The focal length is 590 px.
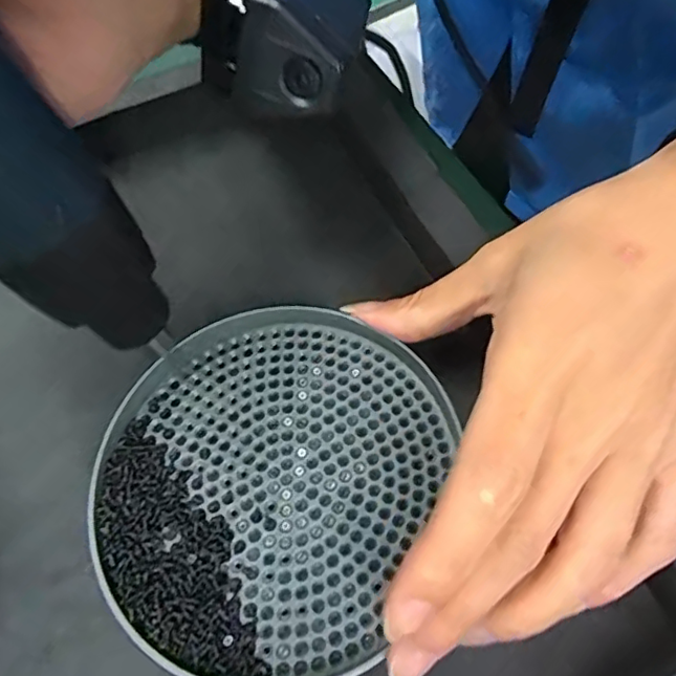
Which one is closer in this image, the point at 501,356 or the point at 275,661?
the point at 501,356

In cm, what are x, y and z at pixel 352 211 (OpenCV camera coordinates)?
(0.6, -5.5, 25.1)

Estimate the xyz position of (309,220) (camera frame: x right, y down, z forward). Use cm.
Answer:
(-1.2, -5.0, 25.0)

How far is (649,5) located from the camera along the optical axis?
35.6cm

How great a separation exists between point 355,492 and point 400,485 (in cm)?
1.5

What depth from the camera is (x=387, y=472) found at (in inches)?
7.64

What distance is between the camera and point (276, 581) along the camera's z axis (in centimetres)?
18.3

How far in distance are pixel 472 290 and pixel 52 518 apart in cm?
15.4

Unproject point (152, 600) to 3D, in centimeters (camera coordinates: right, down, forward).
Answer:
(-5.2, 7.4, 17.6)

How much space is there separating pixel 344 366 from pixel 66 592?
111mm

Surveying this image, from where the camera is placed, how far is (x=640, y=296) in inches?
6.00

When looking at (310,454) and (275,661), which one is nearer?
(275,661)

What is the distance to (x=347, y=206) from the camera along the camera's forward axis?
0.825 ft

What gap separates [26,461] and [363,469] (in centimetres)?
11.5

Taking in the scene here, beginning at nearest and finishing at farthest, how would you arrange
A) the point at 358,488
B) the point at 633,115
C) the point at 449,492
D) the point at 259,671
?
the point at 449,492
the point at 259,671
the point at 358,488
the point at 633,115

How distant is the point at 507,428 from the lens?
5.42 inches

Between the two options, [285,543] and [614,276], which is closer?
[614,276]

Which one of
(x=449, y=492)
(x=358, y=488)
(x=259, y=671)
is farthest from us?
(x=358, y=488)

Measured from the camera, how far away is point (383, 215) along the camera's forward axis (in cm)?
24.8

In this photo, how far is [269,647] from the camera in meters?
0.176

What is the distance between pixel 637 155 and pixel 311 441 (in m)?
0.376

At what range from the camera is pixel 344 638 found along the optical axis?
0.175 metres

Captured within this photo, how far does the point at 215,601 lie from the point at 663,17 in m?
0.416
